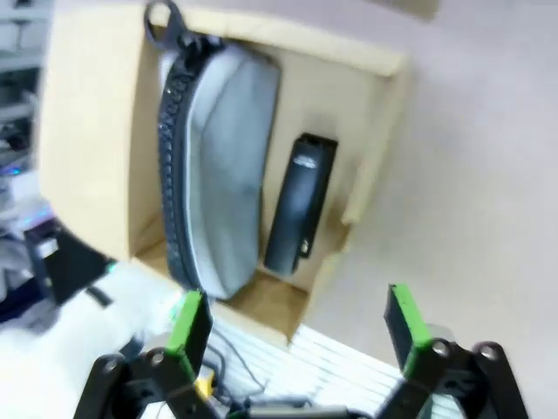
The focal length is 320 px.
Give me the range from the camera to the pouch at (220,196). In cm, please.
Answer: Approximately 24.1 centimeters
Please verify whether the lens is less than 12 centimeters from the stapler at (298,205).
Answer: No
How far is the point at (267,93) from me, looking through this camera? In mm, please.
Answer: Approximately 238 millimeters
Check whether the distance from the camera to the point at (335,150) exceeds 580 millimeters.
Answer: No
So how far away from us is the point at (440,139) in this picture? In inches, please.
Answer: Approximately 8.9 inches
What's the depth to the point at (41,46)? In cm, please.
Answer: Approximately 123.4 centimeters
